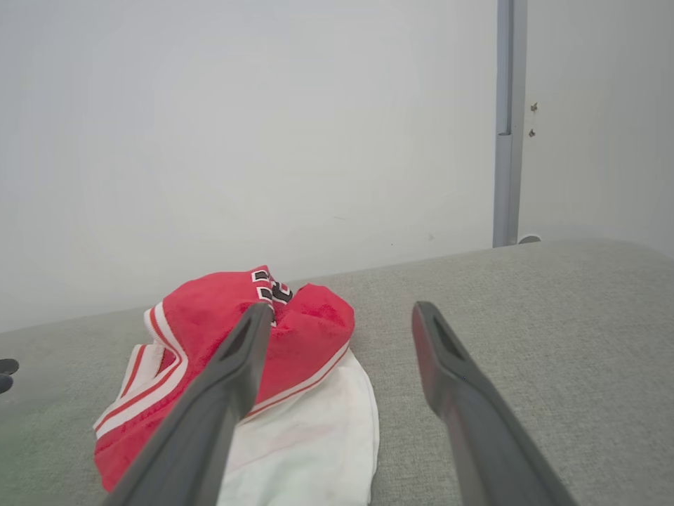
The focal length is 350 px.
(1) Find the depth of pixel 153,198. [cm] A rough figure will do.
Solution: The depth is 51 cm.
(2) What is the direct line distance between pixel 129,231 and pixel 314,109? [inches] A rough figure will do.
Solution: Roughly 13 in in a straight line.
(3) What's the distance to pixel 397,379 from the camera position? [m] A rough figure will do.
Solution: Looks like 0.24 m.
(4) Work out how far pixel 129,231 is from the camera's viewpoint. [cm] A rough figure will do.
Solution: Roughly 53 cm.
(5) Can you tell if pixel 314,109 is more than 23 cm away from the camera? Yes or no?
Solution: yes
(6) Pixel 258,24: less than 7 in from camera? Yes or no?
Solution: no
